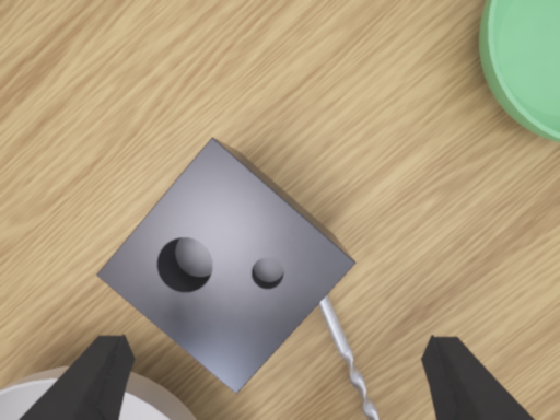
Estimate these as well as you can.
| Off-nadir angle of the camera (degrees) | 5° |
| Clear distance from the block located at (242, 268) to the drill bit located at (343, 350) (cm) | 1.0 cm |
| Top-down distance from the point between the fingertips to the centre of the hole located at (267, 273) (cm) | 1.6 cm |
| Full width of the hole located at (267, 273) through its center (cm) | 1.2 cm |
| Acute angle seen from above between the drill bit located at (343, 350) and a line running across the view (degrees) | 67° |
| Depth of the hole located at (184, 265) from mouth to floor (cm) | 2.4 cm |
